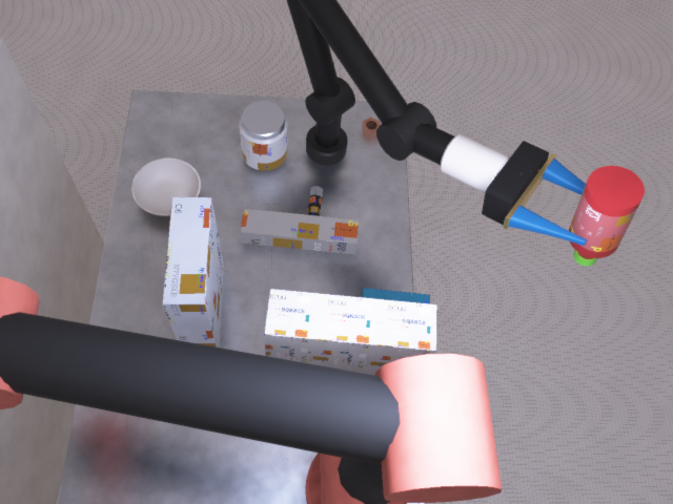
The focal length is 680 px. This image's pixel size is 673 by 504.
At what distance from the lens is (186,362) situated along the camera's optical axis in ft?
2.176

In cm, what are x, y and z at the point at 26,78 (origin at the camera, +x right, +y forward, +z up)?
(-103.5, 227.4, 58.2)

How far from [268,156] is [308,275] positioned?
220 millimetres

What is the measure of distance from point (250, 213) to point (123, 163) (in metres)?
0.264

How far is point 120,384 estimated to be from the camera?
664mm

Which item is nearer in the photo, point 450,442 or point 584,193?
point 450,442

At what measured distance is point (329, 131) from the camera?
116.3cm

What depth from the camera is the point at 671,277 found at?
6.839 feet

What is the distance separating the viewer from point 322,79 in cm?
107.3

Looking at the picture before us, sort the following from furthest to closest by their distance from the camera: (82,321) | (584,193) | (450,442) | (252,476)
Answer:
(82,321)
(252,476)
(584,193)
(450,442)

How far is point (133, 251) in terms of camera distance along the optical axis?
1123 millimetres

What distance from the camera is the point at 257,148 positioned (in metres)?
1.151

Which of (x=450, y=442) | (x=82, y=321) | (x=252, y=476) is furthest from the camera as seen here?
(x=82, y=321)

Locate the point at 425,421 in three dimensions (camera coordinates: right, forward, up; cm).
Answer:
(7.9, 60.8, -15.2)

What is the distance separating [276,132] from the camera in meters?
1.129

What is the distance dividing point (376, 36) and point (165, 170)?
150.5cm

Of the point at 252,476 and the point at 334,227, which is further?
the point at 334,227

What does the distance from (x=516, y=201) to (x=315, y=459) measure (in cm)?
44.9

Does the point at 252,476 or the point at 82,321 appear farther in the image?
the point at 82,321

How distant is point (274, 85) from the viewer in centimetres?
233.1

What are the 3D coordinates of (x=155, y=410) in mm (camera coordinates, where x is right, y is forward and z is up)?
(-177, 664, -154)

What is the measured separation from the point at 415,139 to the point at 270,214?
319 mm

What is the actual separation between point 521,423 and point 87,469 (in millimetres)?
1236
